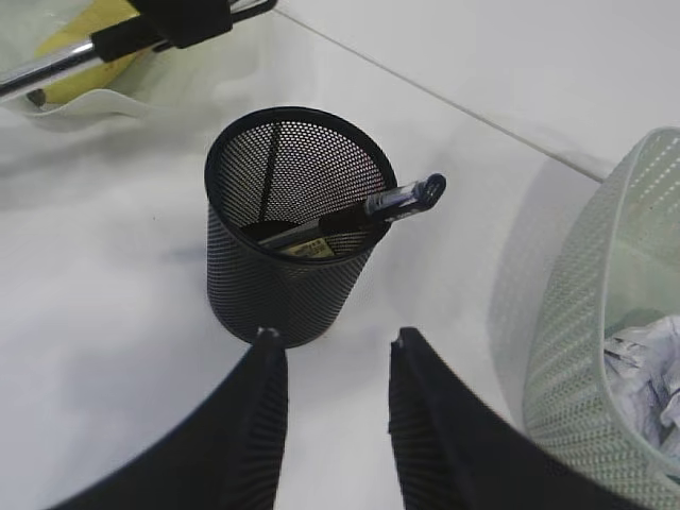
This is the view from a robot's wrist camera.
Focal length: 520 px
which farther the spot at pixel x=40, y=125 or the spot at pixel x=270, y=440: spot at pixel x=40, y=125
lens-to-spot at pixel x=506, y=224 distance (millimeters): 370
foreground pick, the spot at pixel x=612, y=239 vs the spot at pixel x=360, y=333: spot at pixel x=612, y=239
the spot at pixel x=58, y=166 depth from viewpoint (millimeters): 318
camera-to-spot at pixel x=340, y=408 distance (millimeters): 276
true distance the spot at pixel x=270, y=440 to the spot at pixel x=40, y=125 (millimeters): 313
